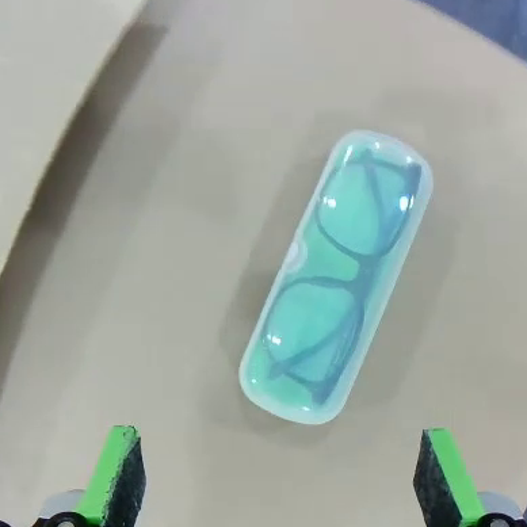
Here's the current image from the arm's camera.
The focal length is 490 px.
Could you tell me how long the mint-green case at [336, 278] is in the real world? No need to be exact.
Around 17 cm.
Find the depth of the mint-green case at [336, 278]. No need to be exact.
Around 26 cm.
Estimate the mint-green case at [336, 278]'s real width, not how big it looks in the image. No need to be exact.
Around 6 cm.
